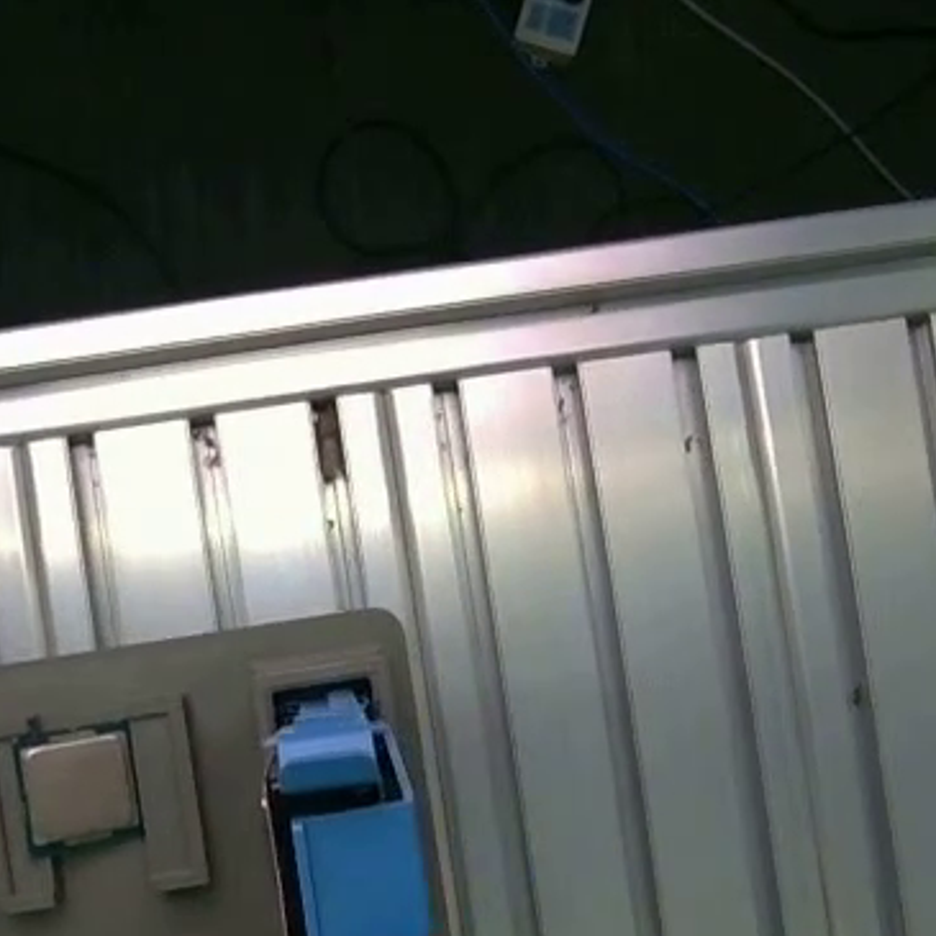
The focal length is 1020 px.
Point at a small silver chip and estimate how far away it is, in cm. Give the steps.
Location: (75, 780)
Edge pixels: (26, 796), (133, 780)
Size in the image = sqrt((133 - 26)**2 + (796 - 780)**2) = 108 px
Real size ~ 3.2 cm
Depth = focal length * real size / size in the image = 1020 * 3.2 / 108 = 30.2 cm
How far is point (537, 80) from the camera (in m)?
1.183
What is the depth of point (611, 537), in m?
0.334
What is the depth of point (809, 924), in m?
0.332
